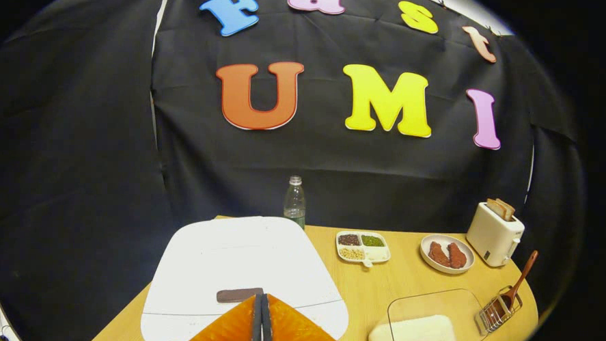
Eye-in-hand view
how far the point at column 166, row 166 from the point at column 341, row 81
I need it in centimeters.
76.8
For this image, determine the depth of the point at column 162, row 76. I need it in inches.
26.8
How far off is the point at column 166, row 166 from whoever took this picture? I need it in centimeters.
76.5
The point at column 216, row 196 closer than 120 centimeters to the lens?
yes
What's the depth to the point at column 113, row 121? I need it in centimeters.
53.4
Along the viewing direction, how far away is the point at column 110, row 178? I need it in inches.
21.1
